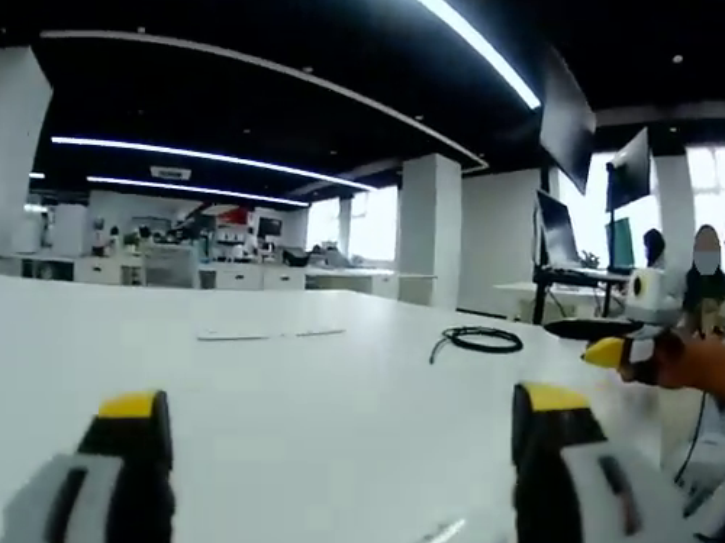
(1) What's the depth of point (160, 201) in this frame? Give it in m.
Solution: Looks like 5.265 m.
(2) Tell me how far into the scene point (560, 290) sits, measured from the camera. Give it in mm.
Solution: Roughly 1819 mm.
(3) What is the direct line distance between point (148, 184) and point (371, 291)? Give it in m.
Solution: It's about 4.915 m.
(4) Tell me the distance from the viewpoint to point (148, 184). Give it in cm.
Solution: Close to 476.5 cm.
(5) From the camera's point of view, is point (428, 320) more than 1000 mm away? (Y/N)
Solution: N
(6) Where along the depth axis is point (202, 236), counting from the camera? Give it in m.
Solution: I'd estimate 5.327 m.
